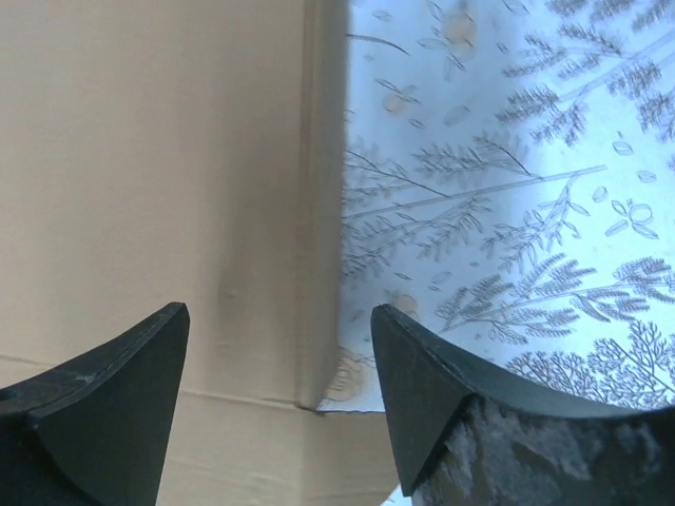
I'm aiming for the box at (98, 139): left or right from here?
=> Left.
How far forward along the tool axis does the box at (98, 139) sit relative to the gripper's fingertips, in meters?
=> 0.087 m.
